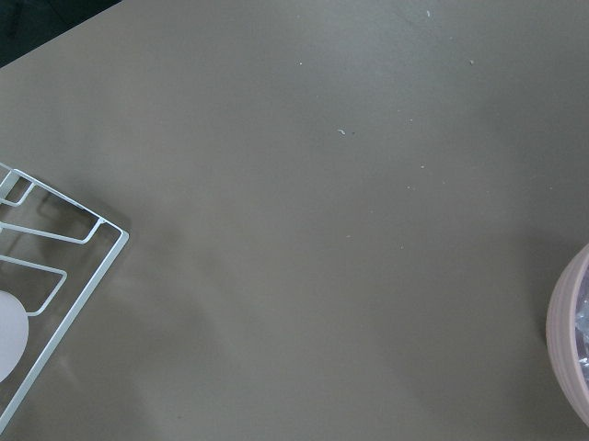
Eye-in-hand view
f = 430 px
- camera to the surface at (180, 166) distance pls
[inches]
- Around 16.4 inches.
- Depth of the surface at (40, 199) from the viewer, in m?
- Around 0.409 metres.
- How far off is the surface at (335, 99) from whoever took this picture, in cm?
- Around 42.9 centimetres.
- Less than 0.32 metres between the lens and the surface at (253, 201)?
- No.
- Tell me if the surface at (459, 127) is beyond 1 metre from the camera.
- No.
